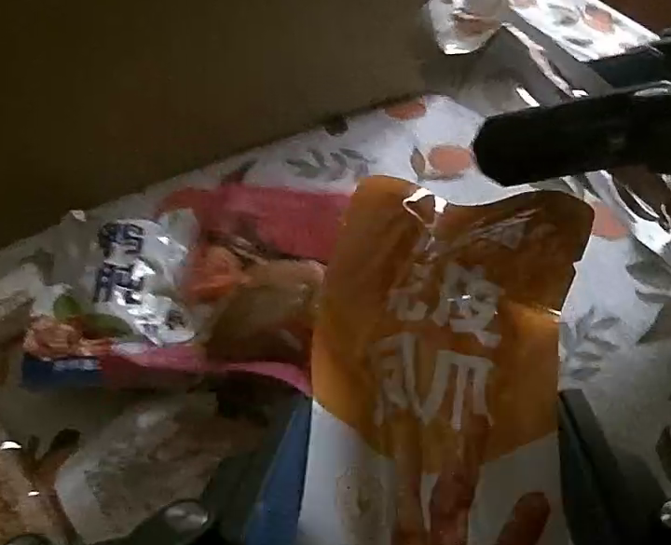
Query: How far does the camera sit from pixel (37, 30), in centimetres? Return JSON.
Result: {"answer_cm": 17}
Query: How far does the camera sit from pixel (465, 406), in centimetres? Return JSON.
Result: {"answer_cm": 12}
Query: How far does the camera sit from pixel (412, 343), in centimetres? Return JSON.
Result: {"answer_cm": 13}
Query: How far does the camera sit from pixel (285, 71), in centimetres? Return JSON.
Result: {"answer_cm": 23}
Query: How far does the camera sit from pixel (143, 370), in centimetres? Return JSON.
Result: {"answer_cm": 17}
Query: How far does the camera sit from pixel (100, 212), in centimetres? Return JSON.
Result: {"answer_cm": 23}
